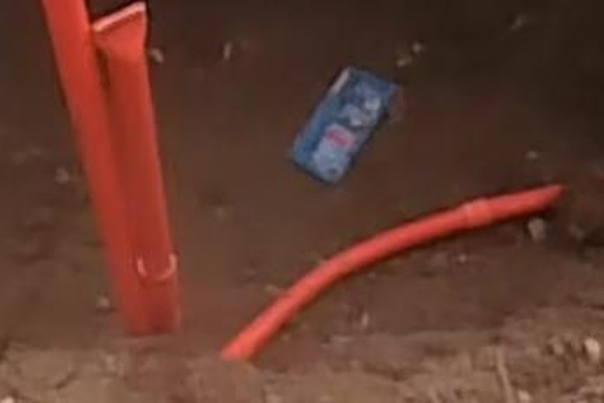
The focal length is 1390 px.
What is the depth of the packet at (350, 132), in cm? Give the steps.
Edge pixels: (377, 75), (308, 174)
Real size ≈ 11.2 cm
Size in pixels = √((377 - 308)² + (174 - 75)²) = 121 px
Distance from the camera = focal length · real size / size in pixels = 1390 · 11.2 / 121 = 128.7 cm
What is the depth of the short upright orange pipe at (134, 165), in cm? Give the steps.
Edge pixels: (117, 11), (157, 332)
Real size ≈ 19.2 cm
Size in pixels = √((157 - 117)² + (332 - 11)²) = 323 px
Distance from the camera = focal length · real size / size in pixels = 1390 · 19.2 / 323 = 82.6 cm
